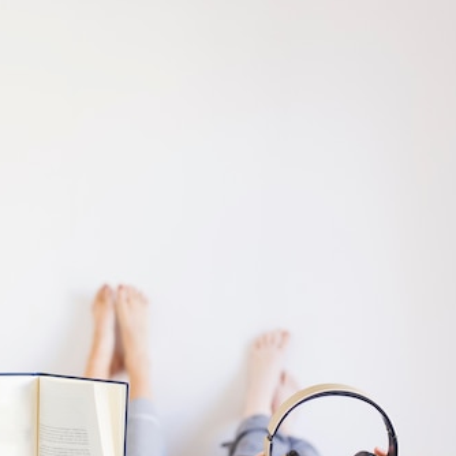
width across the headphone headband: 0.15m
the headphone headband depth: 1.79m
